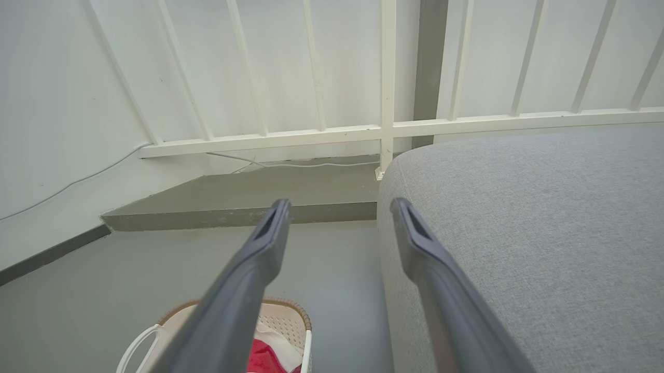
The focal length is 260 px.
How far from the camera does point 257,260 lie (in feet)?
0.254

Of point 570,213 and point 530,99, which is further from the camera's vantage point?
point 530,99

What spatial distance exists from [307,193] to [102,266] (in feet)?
2.182

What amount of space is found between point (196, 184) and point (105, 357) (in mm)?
598

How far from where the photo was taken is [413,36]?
0.833m

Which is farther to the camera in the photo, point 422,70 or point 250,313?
point 422,70

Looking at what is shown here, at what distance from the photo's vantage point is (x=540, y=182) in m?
0.312

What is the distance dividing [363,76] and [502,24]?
384 mm

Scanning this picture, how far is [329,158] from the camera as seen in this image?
1036 mm

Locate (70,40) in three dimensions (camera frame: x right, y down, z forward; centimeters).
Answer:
(-71.8, -39.8, 65.3)

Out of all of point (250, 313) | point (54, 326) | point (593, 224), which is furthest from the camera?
point (54, 326)

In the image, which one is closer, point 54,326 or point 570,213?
point 570,213

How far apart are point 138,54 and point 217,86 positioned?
9.71 inches

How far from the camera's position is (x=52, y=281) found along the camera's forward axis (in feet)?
2.353

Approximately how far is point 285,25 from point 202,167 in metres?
0.637

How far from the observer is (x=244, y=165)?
105.3cm

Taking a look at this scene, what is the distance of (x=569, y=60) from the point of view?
676mm

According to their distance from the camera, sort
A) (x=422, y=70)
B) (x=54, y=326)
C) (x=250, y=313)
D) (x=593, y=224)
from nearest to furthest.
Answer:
(x=250, y=313), (x=593, y=224), (x=54, y=326), (x=422, y=70)

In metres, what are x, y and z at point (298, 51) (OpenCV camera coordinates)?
(-0.098, -0.385, 0.733)

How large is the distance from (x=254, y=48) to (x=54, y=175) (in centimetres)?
72.2

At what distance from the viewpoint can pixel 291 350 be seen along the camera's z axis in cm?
47.6

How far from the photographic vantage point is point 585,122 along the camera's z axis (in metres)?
0.719

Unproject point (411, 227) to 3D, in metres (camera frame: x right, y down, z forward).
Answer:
(0.028, 0.015, 0.091)
